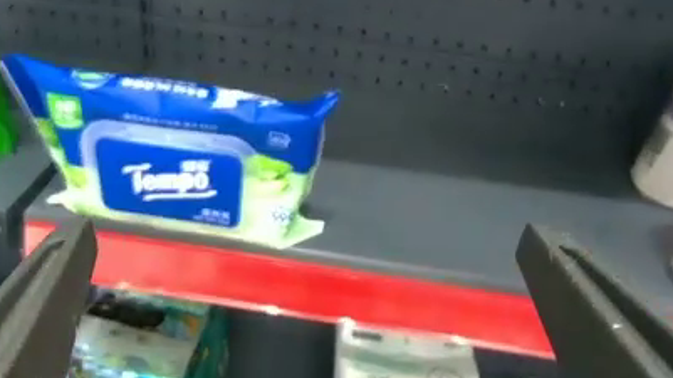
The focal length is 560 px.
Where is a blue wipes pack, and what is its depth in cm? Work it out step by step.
Pixel: (187, 155)
Opposite edges: (42, 138), (314, 170)
Apparent size = √((314 - 42)² + (170 - 138)²) = 274 px
Physical size ≈ 18.0 cm
Depth = focal length · physical size / apparent size = 560 · 18.0 / 274 = 36.8 cm
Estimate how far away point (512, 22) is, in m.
0.54
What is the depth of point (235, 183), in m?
0.35
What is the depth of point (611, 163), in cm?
52.6
